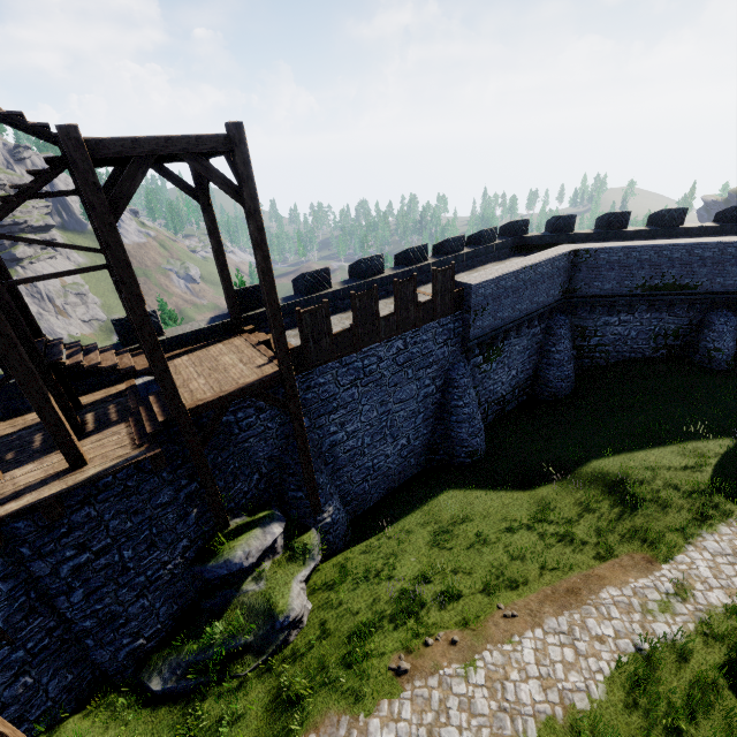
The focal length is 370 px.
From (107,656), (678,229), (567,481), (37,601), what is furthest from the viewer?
(678,229)

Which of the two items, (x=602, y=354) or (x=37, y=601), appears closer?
(x=37, y=601)

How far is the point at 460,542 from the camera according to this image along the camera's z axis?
46.0 ft

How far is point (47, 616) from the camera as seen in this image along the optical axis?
877 cm

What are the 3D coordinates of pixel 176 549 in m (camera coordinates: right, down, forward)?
(-5.37, 5.08, 10.31)

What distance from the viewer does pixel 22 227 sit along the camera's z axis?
71.7 meters

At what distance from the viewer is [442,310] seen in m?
15.5

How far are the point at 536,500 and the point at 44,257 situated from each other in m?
98.6

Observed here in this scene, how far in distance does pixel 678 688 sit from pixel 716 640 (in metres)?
2.00

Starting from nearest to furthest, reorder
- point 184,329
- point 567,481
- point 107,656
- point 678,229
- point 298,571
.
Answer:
point 107,656, point 298,571, point 184,329, point 567,481, point 678,229

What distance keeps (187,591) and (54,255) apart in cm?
9634

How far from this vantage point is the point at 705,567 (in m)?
11.0

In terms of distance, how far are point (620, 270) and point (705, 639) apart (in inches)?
650

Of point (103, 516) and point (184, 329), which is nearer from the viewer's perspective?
point (103, 516)

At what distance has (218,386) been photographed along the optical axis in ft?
33.7

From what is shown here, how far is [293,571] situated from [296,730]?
12.7ft

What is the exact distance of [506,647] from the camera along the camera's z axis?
9680mm

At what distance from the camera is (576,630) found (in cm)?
983

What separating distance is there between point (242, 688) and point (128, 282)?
35.7ft

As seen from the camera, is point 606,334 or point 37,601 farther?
point 606,334

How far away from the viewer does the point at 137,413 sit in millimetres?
10406

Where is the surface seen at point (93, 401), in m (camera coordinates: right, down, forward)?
(-8.48, 1.01, 11.38)

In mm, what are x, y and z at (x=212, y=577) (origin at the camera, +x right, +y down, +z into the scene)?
(-4492, 6018, 10609)
